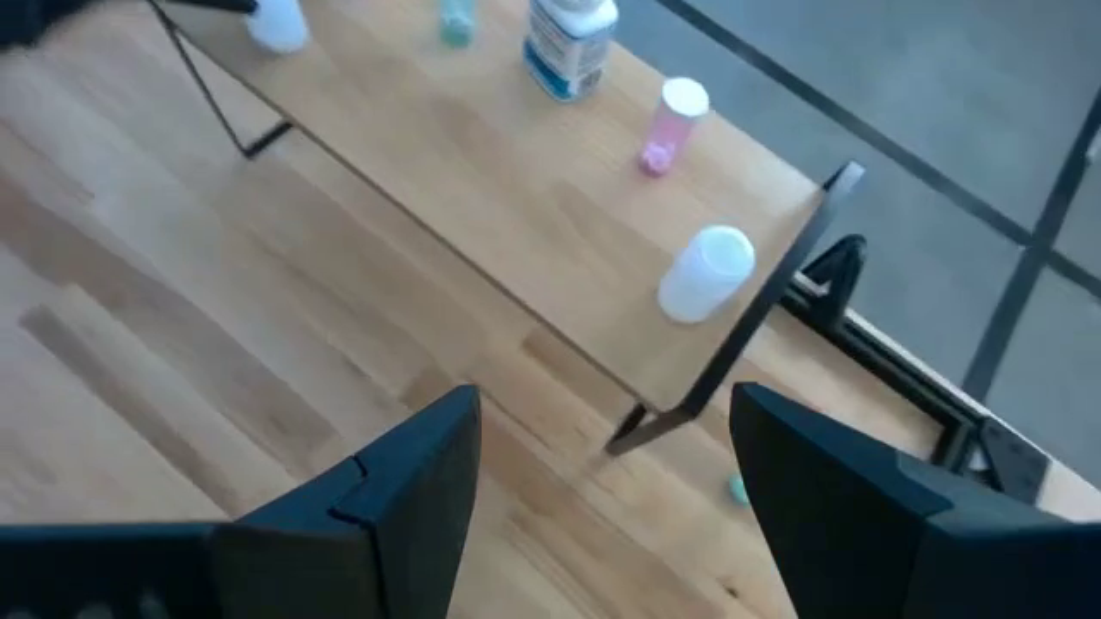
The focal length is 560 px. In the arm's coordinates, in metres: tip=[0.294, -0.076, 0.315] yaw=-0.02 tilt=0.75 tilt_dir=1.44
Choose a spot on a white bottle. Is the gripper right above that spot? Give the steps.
White bottle: pixel (706, 272)
Spot straight below the gripper: (532, 502)
Offset right in the image ≈ 0.071 m
Offset up in the image ≈ 0.093 m
Image right, in the arm's axes = (cos(yaw), sin(yaw)) = (cos(-0.02), sin(-0.02)) = (1.000, -0.020)
Image up, in the arm's axes = (-sin(yaw), cos(yaw)) = (0.020, 1.000)
Move = offset right * image right + offset up * image up = 0.071 * (1.000, -0.020) + 0.093 * (0.020, 1.000) = (0.073, 0.092) m
Target = tip + move = (0.294, -0.076) + (0.073, 0.092) = (0.367, 0.016) m
Length of the move = sqrt(0.073^2 + 0.092^2) = 0.117 m
Lined up (within 0.02 m)? 0.117 >= 0.02, so no
